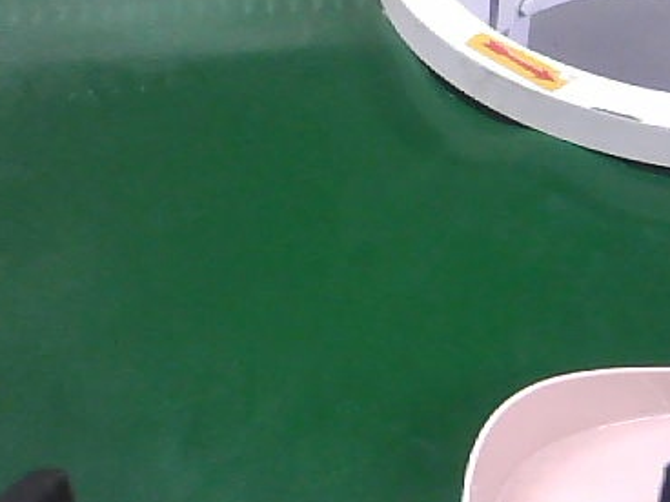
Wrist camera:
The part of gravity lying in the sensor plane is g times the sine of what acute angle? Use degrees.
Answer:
45
